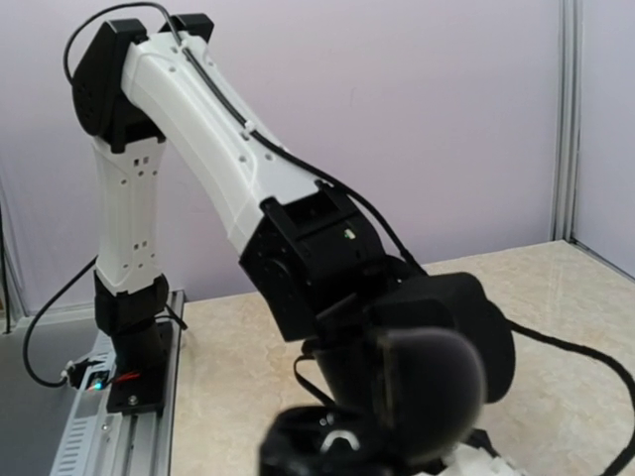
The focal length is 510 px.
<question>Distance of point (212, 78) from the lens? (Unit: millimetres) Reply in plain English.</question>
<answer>Along the camera's viewing axis, point (212, 78) is 354 mm out.</answer>
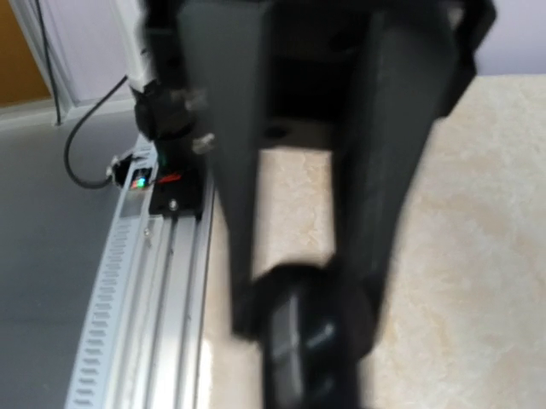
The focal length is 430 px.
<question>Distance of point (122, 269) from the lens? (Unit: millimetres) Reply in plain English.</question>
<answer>Along the camera's viewing axis, point (122, 269) is 486 mm out.</answer>
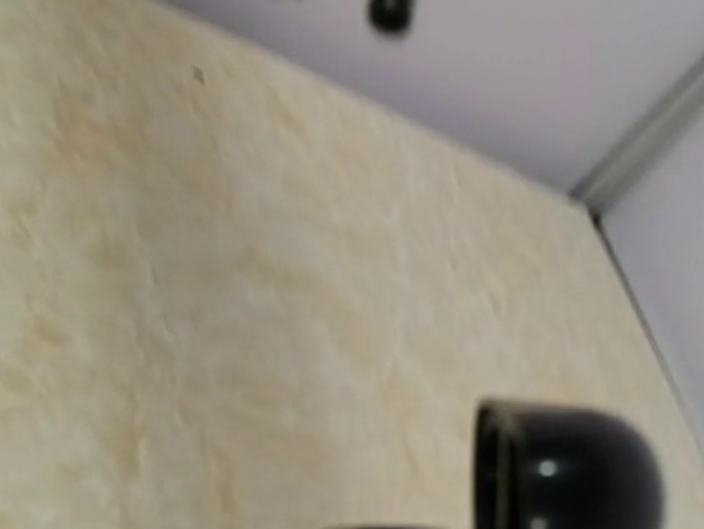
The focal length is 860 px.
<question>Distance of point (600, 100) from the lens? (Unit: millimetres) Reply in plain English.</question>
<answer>Along the camera's viewing axis, point (600, 100) is 908 mm out.</answer>
